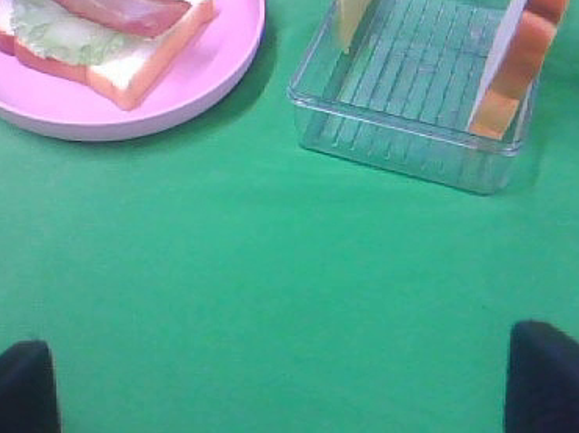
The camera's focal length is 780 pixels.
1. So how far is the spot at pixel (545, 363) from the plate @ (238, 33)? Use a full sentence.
The vector from the spot at pixel (545, 363) to the plate @ (238, 33) has a length of 0.447 m.
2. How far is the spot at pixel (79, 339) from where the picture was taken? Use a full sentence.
Along the camera's viewing axis, the spot at pixel (79, 339) is 0.396 m out.
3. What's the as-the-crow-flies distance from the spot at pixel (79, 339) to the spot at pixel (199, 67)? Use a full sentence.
As the crow flies, the spot at pixel (79, 339) to the spot at pixel (199, 67) is 0.205 m.
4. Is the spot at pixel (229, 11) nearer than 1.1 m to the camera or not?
yep
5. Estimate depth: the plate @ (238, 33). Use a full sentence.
The distance from the camera to the plate @ (238, 33) is 0.525 m.
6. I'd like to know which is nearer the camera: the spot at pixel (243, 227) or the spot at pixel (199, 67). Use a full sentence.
Between the spot at pixel (243, 227) and the spot at pixel (199, 67), the lens is nearest to the spot at pixel (243, 227).
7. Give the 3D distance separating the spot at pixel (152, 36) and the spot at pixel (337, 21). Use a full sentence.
The spot at pixel (337, 21) lies at a distance from the spot at pixel (152, 36) of about 0.119 m.
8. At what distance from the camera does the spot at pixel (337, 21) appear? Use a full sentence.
The camera's distance to the spot at pixel (337, 21) comes out to 0.501 m.
